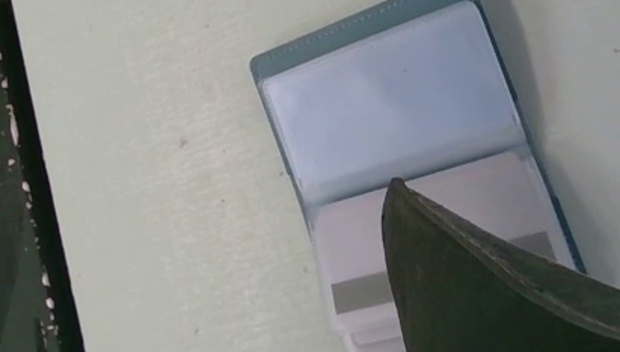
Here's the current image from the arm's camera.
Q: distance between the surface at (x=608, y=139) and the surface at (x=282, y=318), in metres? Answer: Straight line: 0.158m.
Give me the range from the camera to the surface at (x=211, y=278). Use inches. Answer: It's about 12.8in away.
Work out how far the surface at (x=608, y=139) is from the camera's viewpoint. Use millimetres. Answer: I'd say 277mm.
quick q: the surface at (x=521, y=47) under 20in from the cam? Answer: Yes
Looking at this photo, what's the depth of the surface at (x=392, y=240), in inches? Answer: Roughly 5.8in from the viewpoint.
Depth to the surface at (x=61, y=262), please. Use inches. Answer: It's about 13.8in away.
